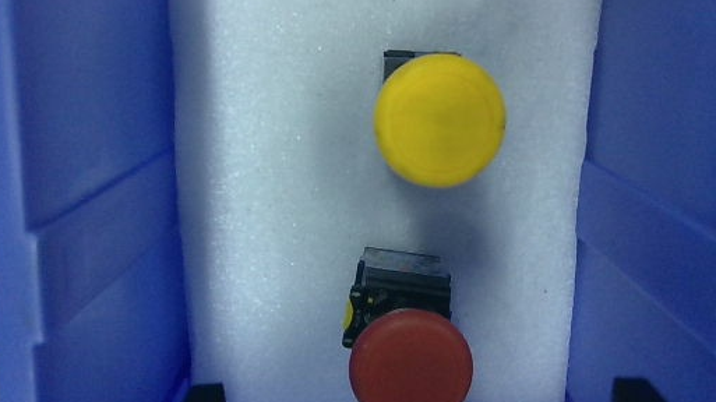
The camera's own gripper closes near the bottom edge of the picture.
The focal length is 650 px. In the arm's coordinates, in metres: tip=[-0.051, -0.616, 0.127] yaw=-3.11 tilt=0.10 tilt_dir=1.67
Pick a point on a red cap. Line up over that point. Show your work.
Red cap: at (411, 358)
Spot straight below the gripper: (406, 350)
Gap right in the image ≈ 0.002 m
Gap up in the image ≈ -0.003 m
Image right, in the arm's axes = (cos(yaw), sin(yaw)) = (cos(-3.11), sin(-3.11)) = (-1.000, -0.032)
Image up, in the arm's axes = (-sin(yaw), cos(yaw)) = (0.032, -1.000)
Move = gap right × image right + gap up × image up = 0.002 × (-1.000, -0.032) + (-0.003) × (0.032, -1.000) = (-0.002, 0.003) m
Goal = tip + move = (-0.051, -0.616) + (-0.002, 0.003) = (-0.053, -0.613) m
Length of the move = √((-0.002)² + 0.003²) = 0.004 m
Lined up before moving (within 0.02 m)? 0.004 < 0.02, so yes
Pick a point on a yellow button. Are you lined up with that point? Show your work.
Yellow button: at (438, 109)
Spot straight below the gripper: (406, 350)
Gap right in the image ≈ 0.008 m
Gap up in the image ≈ 0.070 m
Image right, in the arm's axes = (cos(yaw), sin(yaw)) = (cos(-3.11), sin(-3.11)) = (-1.000, -0.032)
Image up, in the arm's axes = (-sin(yaw), cos(yaw)) = (0.032, -1.000)
Move = gap right × image right + gap up × image up = 0.008 × (-1.000, -0.032) + 0.070 × (0.032, -1.000) = (-0.006, -0.070) m
Goal = tip + move = (-0.051, -0.616) + (-0.006, -0.070) = (-0.057, -0.686) m
Length of the move = √((-0.006)² + (-0.070)²) = 0.070 m
Lined up (within 0.02 m)? 0.070 ≥ 0.02, so no
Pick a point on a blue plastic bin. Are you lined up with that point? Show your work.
Blue plastic bin: at (699, 103)
Spot straight below the gripper: (406, 350)
Gap right in the image ≈ 0.084 m
Gap up in the image ≈ 0.069 m
Image right, in the arm's axes = (cos(yaw), sin(yaw)) = (cos(-3.11), sin(-3.11)) = (-1.000, -0.032)
Image up, in the arm's axes = (-sin(yaw), cos(yaw)) = (0.032, -1.000)
Move = gap right × image right + gap up × image up = 0.084 × (-1.000, -0.032) + 0.069 × (0.032, -1.000) = (-0.082, -0.072) m
Goal = tip + move = (-0.051, -0.616) + (-0.082, -0.072) = (-0.133, -0.688) m
Length of the move = √((-0.082)² + (-0.072)²) = 0.109 m
Lined up (within 0.02 m)? 0.109 ≥ 0.02, so no
